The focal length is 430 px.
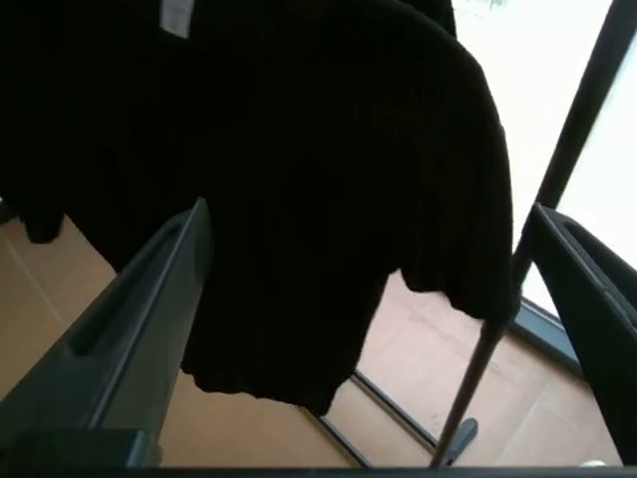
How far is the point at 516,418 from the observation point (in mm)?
1111

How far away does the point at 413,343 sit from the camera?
1231 mm

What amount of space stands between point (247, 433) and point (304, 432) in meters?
0.151

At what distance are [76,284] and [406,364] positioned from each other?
1.092 meters

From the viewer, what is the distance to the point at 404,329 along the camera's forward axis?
4.131 feet

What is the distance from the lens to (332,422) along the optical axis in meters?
1.123

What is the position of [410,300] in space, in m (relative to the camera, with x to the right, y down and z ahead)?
(0.284, 0.193, 1.323)

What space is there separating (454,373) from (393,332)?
0.669 feet

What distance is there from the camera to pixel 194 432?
3.737 ft

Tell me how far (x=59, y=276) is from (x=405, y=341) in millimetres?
1158

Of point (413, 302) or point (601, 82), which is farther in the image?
point (413, 302)

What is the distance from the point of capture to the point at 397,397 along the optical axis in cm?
113.8

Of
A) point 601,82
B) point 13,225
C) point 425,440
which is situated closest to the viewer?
point 601,82

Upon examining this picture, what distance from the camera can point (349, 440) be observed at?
108.8 centimetres

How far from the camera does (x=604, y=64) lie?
0.248 m

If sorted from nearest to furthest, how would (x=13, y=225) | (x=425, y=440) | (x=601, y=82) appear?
(x=601, y=82) < (x=425, y=440) < (x=13, y=225)

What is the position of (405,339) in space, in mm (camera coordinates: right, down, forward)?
(251, 293, 1240)

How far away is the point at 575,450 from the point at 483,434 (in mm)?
228

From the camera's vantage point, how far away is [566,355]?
1.176 m

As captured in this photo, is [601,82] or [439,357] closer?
[601,82]

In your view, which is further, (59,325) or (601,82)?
(59,325)

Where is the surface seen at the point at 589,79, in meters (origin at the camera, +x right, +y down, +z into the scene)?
(0.170, -0.100, 0.262)

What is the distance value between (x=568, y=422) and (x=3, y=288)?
1.771 metres
